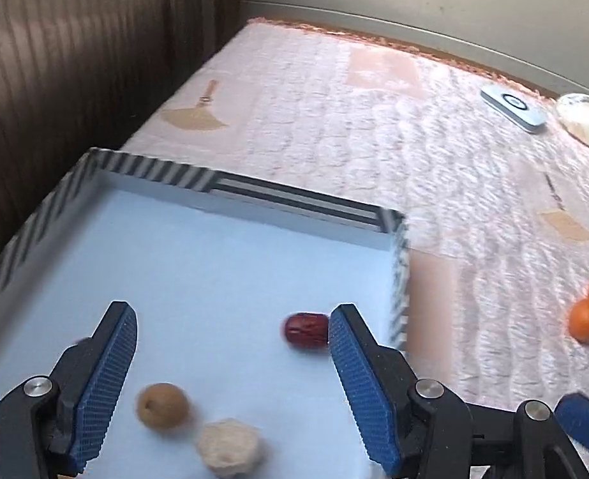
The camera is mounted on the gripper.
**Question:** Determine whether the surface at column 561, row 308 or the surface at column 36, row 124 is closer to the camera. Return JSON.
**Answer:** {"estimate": "surface at column 561, row 308"}

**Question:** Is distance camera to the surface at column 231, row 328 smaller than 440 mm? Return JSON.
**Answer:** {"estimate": true}

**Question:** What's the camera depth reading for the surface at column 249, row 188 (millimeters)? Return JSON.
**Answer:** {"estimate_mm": 254}

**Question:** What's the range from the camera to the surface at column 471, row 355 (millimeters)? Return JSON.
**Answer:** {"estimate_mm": 223}

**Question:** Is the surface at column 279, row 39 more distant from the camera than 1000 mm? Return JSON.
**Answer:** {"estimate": false}

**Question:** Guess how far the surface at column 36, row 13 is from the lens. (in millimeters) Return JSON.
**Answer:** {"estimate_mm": 274}

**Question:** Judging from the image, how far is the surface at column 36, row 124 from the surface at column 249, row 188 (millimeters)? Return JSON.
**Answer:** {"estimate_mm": 259}

